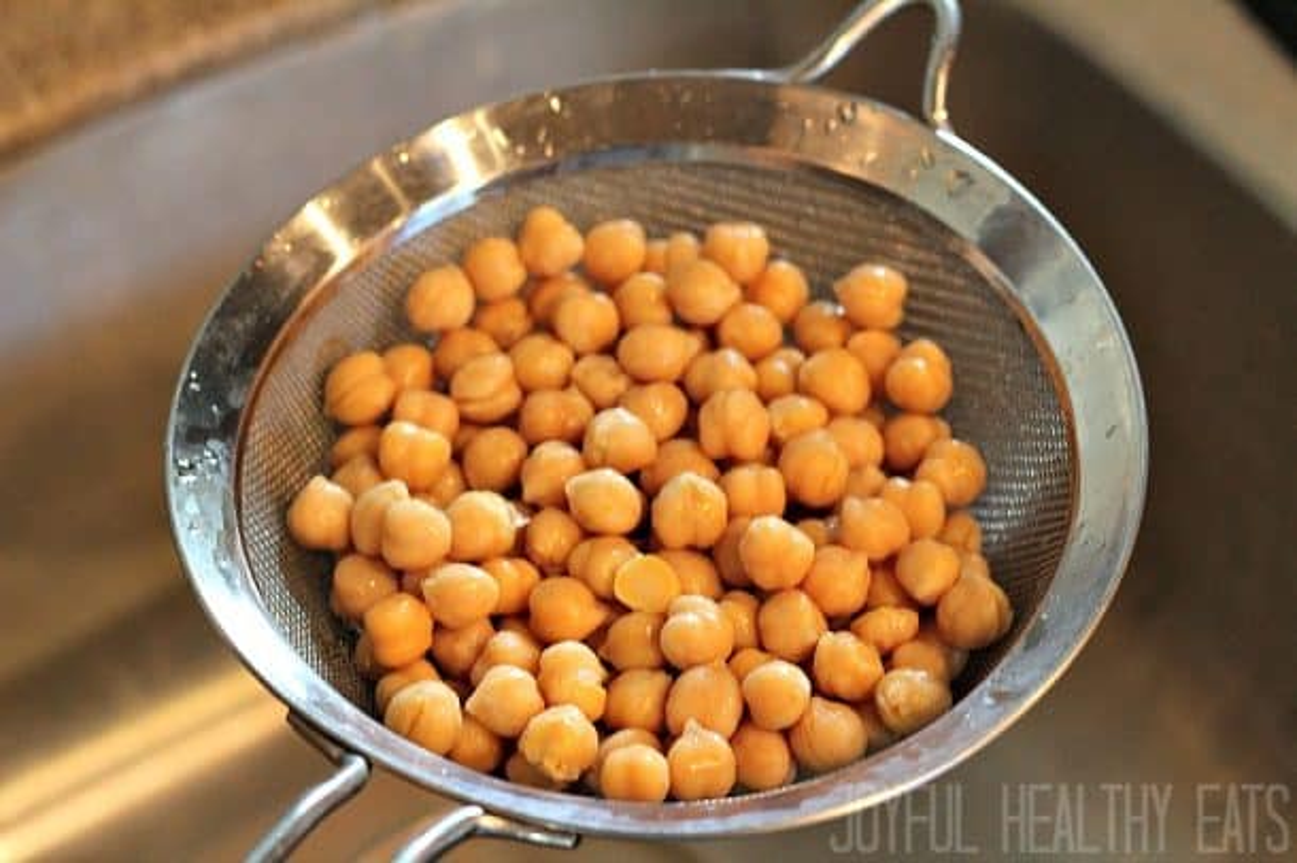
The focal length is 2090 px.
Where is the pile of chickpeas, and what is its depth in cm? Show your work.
Pixel: (651, 513)
Endpoints: (313, 481), (983, 557)
Apparent span = √((983 - 313)² + (557 - 481)²) = 674 px
Real span ≈ 10.5 cm
Depth = focal length × real span / apparent span = 2090 × 10.5 / 674 = 32.6 cm
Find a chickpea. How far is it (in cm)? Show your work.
Pixel: (689, 513)
Endpoints: (662, 545), (713, 483)
Apparent span = √((713 - 662)² + (545 - 483)²) = 80 px
Real span ≈ 1.2 cm
Depth = focal length × real span / apparent span = 2090 × 1.2 / 80 = 31.4 cm
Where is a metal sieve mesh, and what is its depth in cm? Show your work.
Pixel: (685, 200)
Endpoints: (251, 404), (1030, 334)
Apparent span = √((1030 - 251)² + (404 - 334)²) = 782 px
Real span ≈ 12.6 cm
Depth = focal length × real span / apparent span = 2090 × 12.6 / 782 = 33.7 cm
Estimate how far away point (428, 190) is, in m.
0.34
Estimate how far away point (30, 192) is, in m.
0.37
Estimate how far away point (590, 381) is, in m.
0.34
